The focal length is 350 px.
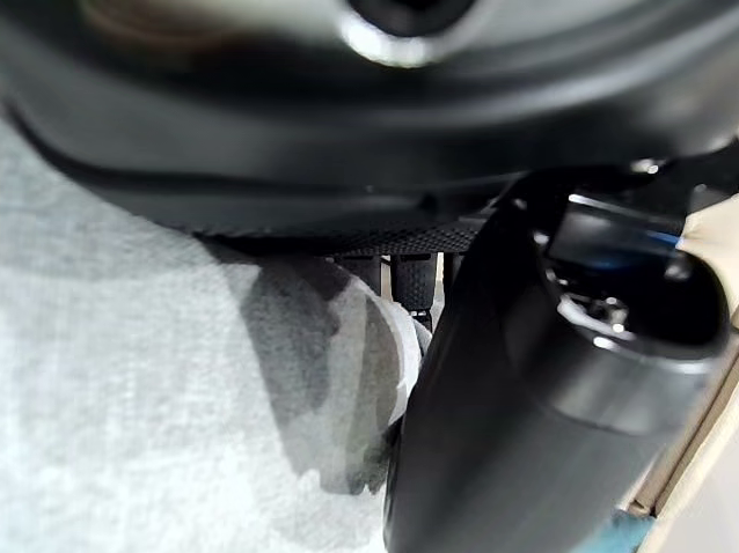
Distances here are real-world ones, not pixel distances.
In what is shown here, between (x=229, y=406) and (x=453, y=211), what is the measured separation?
2.22 inches

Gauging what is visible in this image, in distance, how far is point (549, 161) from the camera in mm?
56

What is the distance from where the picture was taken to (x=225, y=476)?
62 millimetres

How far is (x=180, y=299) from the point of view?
66 millimetres

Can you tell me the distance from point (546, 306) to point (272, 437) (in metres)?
0.057

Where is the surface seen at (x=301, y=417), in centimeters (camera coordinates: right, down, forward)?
(-1.4, 3.0, 7.4)

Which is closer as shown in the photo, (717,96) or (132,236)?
(717,96)

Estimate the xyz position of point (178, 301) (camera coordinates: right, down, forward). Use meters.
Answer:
(-0.035, 0.005, 0.066)

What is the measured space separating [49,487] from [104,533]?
0.010 m

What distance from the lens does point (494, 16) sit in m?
0.043

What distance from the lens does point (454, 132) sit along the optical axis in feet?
0.171

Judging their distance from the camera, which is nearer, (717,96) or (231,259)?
(717,96)

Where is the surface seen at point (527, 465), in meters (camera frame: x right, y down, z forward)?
(0.030, 0.036, 0.064)

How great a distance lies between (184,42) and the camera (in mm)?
46

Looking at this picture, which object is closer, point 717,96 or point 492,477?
point 717,96

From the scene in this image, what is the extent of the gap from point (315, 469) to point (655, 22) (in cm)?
9.5

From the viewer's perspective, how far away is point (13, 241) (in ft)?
0.170

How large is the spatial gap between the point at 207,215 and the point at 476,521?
84 mm

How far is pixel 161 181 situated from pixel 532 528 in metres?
0.097

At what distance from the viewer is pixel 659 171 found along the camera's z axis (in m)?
0.059

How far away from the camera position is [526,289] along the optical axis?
59mm
